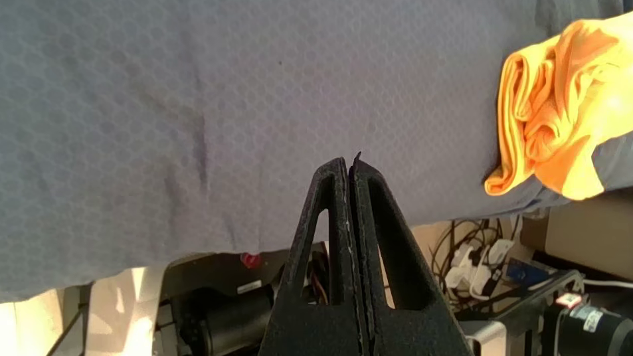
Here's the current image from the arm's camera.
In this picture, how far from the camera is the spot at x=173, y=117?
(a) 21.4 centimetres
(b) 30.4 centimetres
a
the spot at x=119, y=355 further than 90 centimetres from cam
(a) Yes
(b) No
b
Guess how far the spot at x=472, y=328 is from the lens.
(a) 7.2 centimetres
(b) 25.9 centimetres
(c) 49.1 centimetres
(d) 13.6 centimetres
c
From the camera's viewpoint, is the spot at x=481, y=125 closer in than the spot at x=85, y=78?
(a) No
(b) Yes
a
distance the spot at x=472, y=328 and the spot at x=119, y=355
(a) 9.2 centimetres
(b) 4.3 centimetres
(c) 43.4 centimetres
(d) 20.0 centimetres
c
